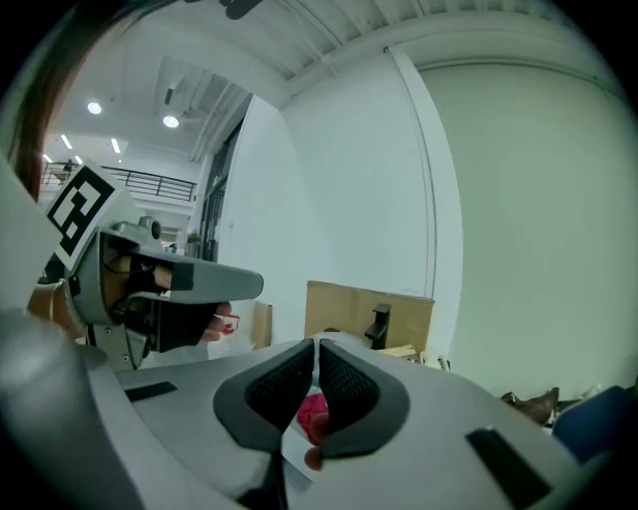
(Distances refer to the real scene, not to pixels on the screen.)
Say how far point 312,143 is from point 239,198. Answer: The distance is about 43.2 in.
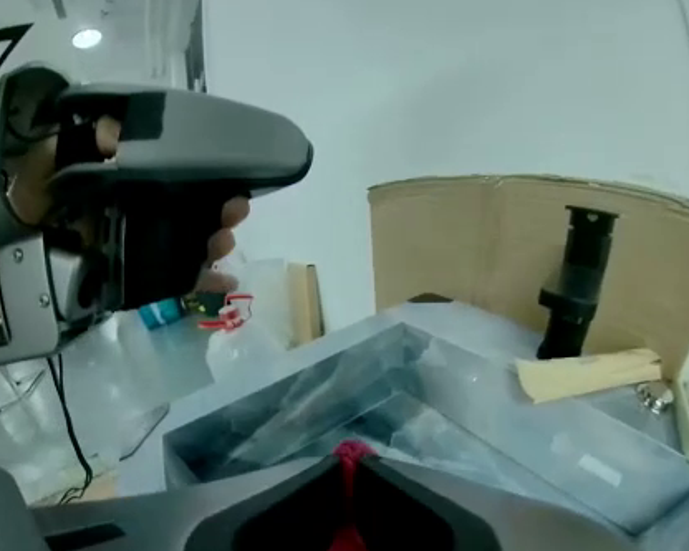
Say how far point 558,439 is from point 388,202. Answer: The distance is about 19.9 in.
